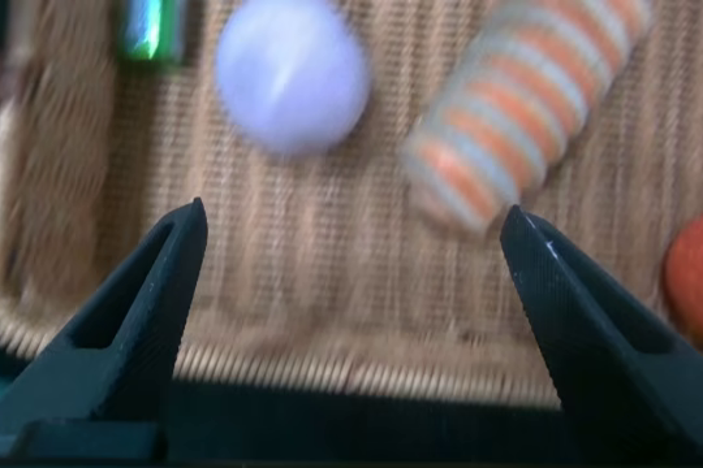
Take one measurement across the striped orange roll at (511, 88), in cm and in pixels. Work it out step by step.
Real span ~ 6.4 cm
Edges: (463, 56), (578, 132)
Span in pixels = sqrt((578 - 463)**2 + (132 - 56)**2) = 138 px
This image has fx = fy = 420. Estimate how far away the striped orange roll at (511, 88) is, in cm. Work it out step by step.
Depth = focal length * real span / span in pixels = 420 * 6.4 / 138 = 19.5 cm
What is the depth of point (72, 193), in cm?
18.3
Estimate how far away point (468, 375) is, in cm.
15.2
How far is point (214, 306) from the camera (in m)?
0.21
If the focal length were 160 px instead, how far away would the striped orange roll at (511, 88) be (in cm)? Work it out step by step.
Depth = focal length * real span / span in pixels = 160 * 6.4 / 138 = 7.4 cm
